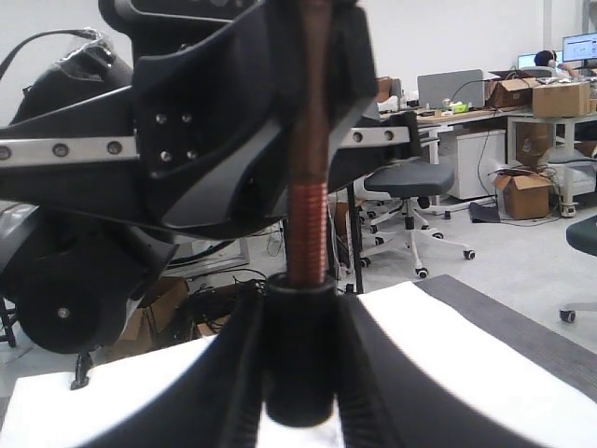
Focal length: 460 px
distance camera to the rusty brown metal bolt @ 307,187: 0.10m
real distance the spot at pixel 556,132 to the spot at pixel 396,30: 1.92m
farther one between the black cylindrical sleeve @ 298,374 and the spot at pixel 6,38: The spot at pixel 6,38
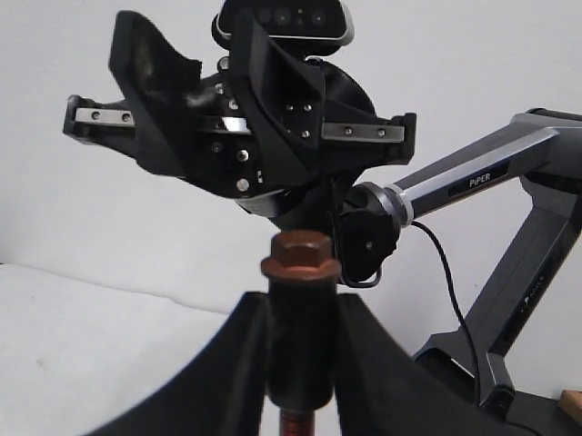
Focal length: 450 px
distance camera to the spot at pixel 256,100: 0.16m
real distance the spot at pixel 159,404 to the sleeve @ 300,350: 0.04m
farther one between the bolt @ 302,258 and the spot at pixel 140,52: The spot at pixel 140,52
